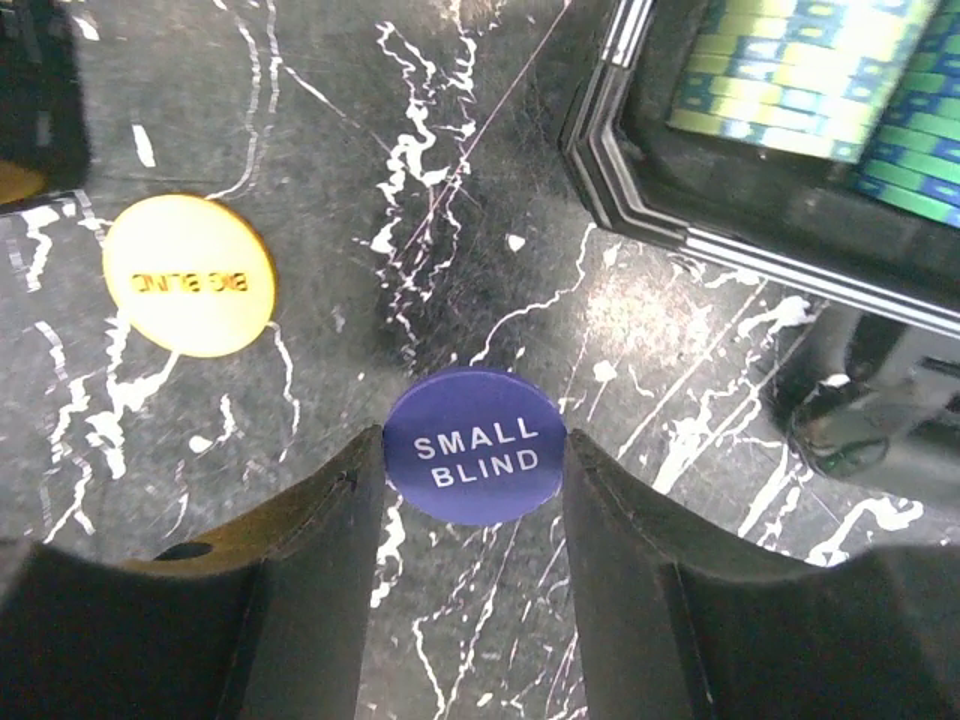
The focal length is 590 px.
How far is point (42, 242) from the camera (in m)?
0.167
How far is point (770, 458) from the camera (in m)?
0.193
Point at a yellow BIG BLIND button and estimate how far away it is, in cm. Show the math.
Pixel: (188, 270)
Endpoints: (105, 276), (273, 276)
Size in the image = 273 − 105 = 168 px
Real size ≈ 4.9 cm
Distance = focal length × real size / size in the image = 590 × 4.9 / 168 = 17.2 cm
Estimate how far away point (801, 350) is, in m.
0.175
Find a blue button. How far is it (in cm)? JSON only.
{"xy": [474, 435], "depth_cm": 14.5}
